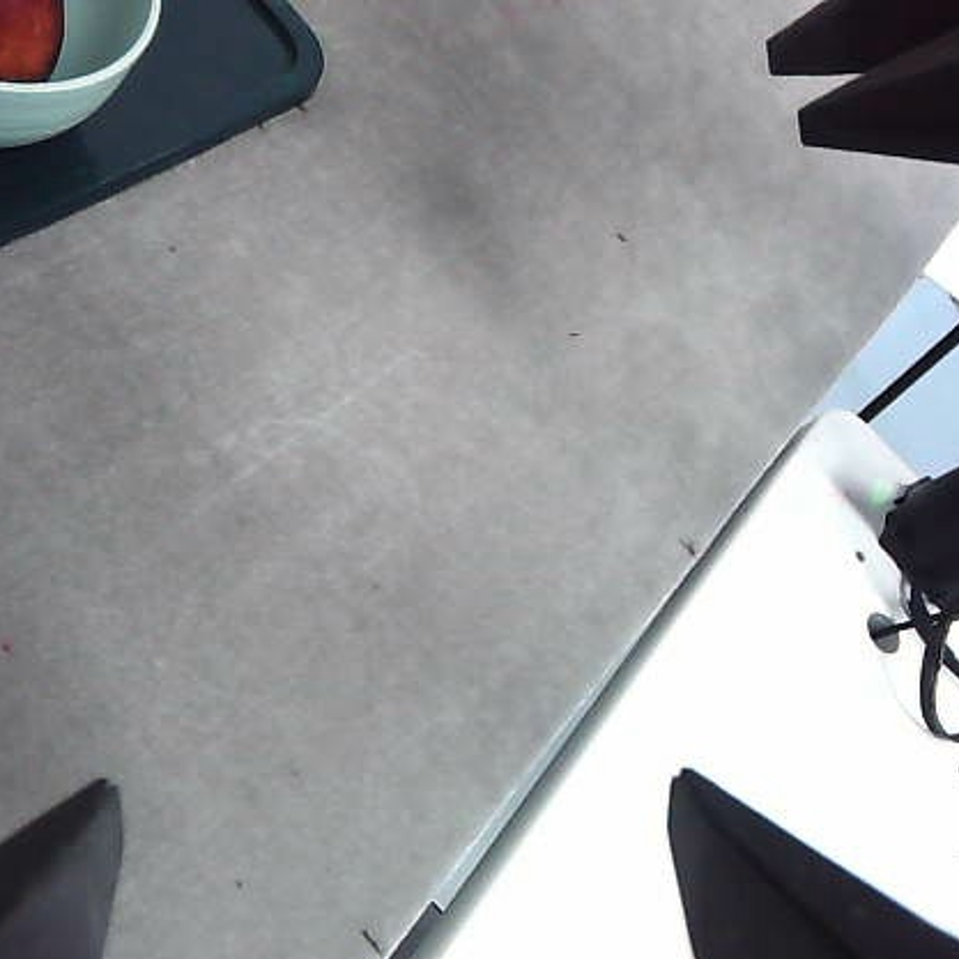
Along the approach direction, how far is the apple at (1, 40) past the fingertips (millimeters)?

about 259mm

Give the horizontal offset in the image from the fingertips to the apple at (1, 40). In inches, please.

4.9in left

